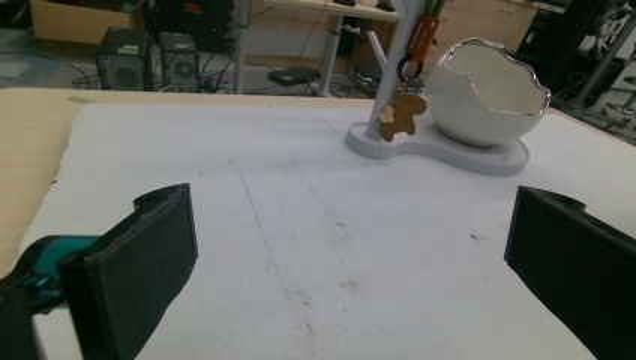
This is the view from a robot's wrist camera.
If you guide a person facing the camera toward the white bowl at [486, 78] by clock directions, with 12 straight ahead, is it closer to 3 o'clock or 9 o'clock?

9 o'clock

Moving sideways, through which edge could the white bowl at [486, 78] leave the frame after the shorter trip: left or right?

right

